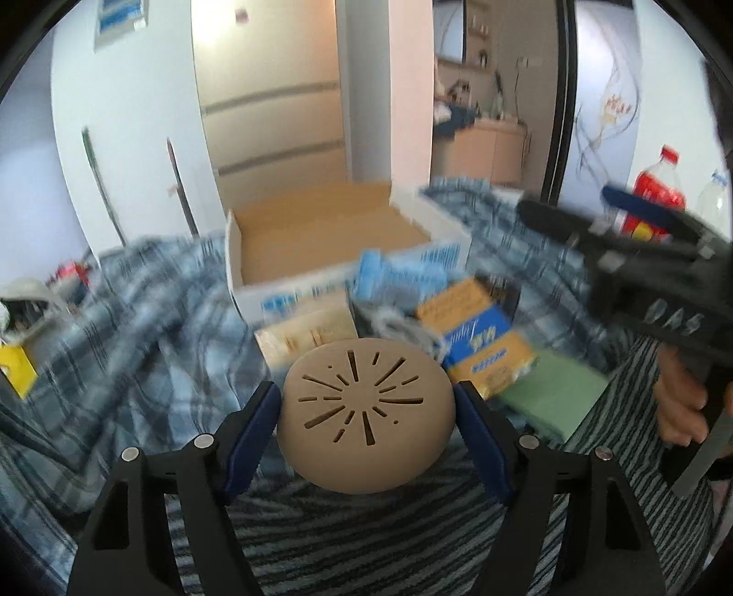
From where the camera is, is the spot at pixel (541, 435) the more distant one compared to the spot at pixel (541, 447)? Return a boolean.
True
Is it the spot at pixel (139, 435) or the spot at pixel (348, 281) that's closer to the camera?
Should be the spot at pixel (139, 435).
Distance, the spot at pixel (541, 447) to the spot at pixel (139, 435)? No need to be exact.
Approximately 22 cm.
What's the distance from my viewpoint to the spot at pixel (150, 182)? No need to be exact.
Depth: 104 cm.
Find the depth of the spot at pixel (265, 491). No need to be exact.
Approximately 12 cm.
